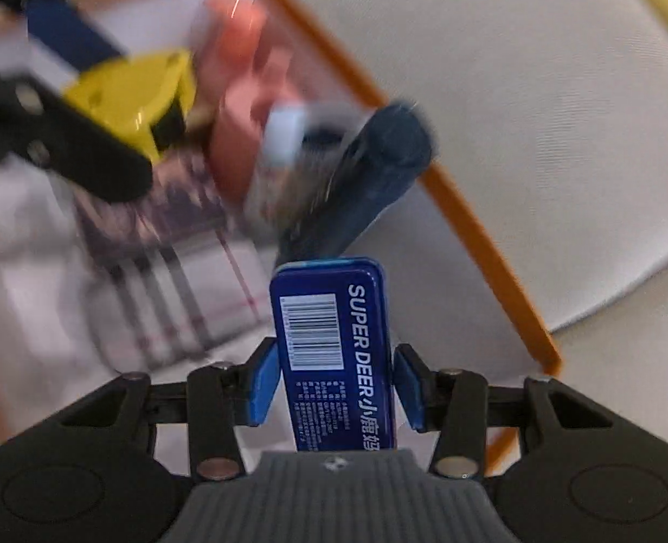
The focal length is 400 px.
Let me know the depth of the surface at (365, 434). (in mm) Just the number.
119

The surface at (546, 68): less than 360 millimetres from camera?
yes

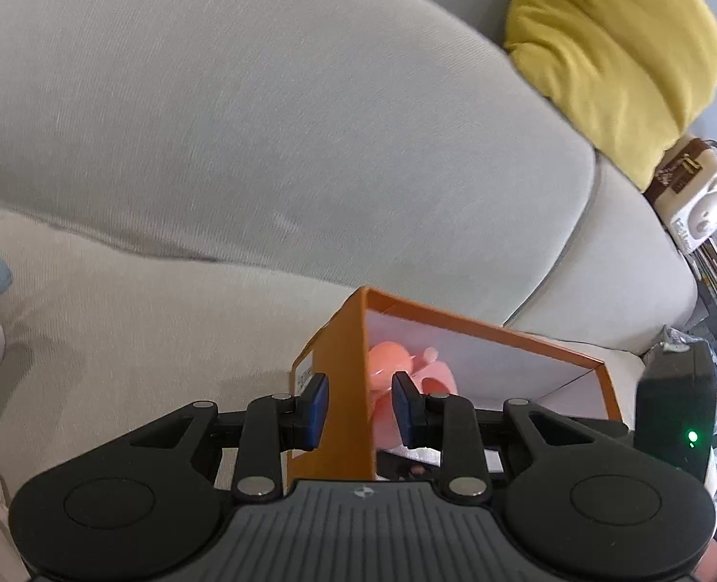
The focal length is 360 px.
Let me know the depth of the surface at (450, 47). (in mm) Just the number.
262

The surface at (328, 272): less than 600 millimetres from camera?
yes

